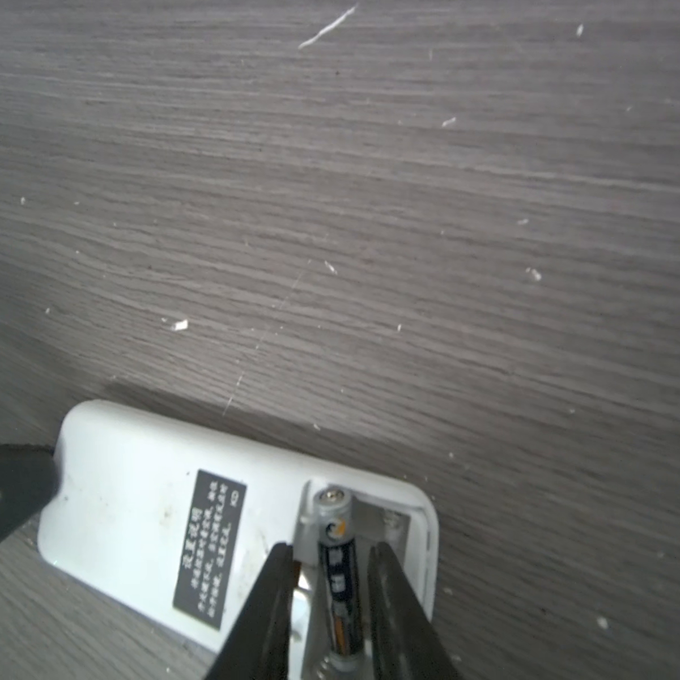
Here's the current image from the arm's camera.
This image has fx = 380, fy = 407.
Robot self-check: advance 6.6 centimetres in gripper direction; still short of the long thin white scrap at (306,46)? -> Yes.
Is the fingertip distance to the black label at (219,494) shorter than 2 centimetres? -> No.
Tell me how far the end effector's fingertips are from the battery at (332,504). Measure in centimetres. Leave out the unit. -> 1.5
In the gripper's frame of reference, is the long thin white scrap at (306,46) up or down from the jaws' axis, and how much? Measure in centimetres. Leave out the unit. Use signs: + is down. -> -11.7
